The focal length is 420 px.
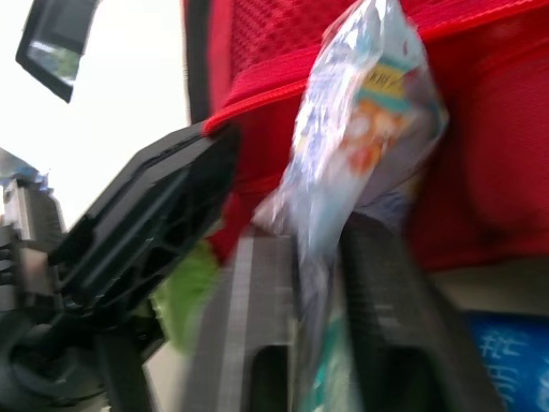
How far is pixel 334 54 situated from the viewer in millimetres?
84

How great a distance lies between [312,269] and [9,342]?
97mm

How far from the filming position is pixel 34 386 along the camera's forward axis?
0.397ft

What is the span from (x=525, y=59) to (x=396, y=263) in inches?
2.36

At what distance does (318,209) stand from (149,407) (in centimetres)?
9.0

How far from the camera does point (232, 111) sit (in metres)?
0.12

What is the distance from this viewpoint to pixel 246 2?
0.573ft

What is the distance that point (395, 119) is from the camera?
0.261ft

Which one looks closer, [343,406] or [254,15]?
[343,406]

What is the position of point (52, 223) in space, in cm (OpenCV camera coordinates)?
(-8.1, 0.6, 14.9)

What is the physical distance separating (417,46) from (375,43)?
0.01m

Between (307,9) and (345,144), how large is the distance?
0.09m

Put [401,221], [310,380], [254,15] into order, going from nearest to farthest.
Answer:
[310,380], [401,221], [254,15]

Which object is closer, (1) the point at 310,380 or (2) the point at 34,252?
(1) the point at 310,380

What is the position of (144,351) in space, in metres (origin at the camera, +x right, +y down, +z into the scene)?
(-0.046, 0.051, 0.147)

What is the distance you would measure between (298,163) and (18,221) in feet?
0.36

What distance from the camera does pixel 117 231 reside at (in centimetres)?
11.7

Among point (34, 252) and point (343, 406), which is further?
point (34, 252)

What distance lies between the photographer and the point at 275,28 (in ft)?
0.51

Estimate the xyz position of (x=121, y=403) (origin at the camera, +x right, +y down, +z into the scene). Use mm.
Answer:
(-43, 56, 118)

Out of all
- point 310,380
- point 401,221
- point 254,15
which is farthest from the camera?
point 254,15

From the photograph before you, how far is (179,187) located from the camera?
0.12 meters

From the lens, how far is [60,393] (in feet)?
0.41
